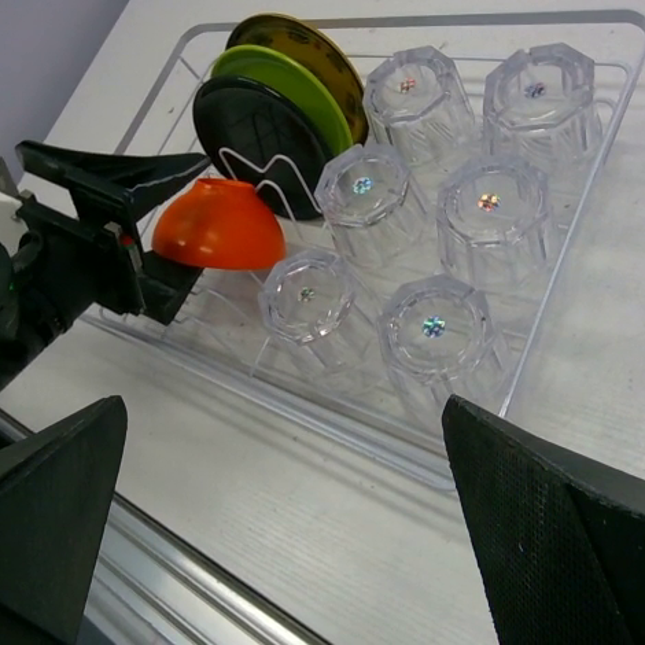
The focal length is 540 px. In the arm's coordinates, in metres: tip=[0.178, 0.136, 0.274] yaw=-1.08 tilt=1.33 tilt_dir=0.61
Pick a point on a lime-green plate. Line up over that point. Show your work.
Lime-green plate: at (257, 62)
Going straight down, the gripper lands at: (459, 493)
Offset right in the picture ≈ -0.085 m
Offset up in the picture ≈ 0.306 m
Picture right, in the arm's axes = (cos(yaw), sin(yaw)) = (cos(-1.08), sin(-1.08)) = (0.471, -0.882)
Picture up, in the arm's axes = (-sin(yaw), cos(yaw)) = (0.882, 0.471)
Move = offset right · picture right + offset up · picture up = -0.085 · (0.471, -0.882) + 0.306 · (0.882, 0.471) = (0.230, 0.219) m
Target = tip + move = (0.178, 0.136) + (0.230, 0.219) = (0.408, 0.355) m
Length of the move = √(0.230² + 0.219²) = 0.318 m
Lined up before moving (within 0.02 m)? 0.318 ≥ 0.02, so no
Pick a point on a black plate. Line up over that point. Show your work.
Black plate: at (239, 115)
Going straight down, the gripper lands at: (459, 493)
Offset right in the picture ≈ -0.115 m
Offset up in the picture ≈ 0.288 m
Picture right, in the arm's axes = (cos(yaw), sin(yaw)) = (cos(-1.08), sin(-1.08)) = (0.471, -0.882)
Picture up, in the arm's axes = (-sin(yaw), cos(yaw)) = (0.882, 0.471)
Move = offset right · picture right + offset up · picture up = -0.115 · (0.471, -0.882) + 0.288 · (0.882, 0.471) = (0.200, 0.237) m
Target = tip + move = (0.178, 0.136) + (0.200, 0.237) = (0.378, 0.373) m
Length of the move = √(0.200² + 0.237²) = 0.310 m
Lined up before moving (within 0.02 m)? 0.310 ≥ 0.02, so no
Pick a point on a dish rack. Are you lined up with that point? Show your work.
Dish rack: at (217, 339)
Going straight down, the gripper lands at: (459, 493)
Offset right in the picture ≈ -0.202 m
Offset up in the picture ≈ 0.151 m
Picture right, in the arm's axes = (cos(yaw), sin(yaw)) = (cos(-1.08), sin(-1.08)) = (0.471, -0.882)
Picture up, in the arm's axes = (-sin(yaw), cos(yaw)) = (0.882, 0.471)
Move = offset right · picture right + offset up · picture up = -0.202 · (0.471, -0.882) + 0.151 · (0.882, 0.471) = (0.038, 0.249) m
Target = tip + move = (0.178, 0.136) + (0.038, 0.249) = (0.216, 0.385) m
Length of the move = √(0.038² + 0.249²) = 0.252 m
Lined up (within 0.02 m)? 0.252 ≥ 0.02, so no
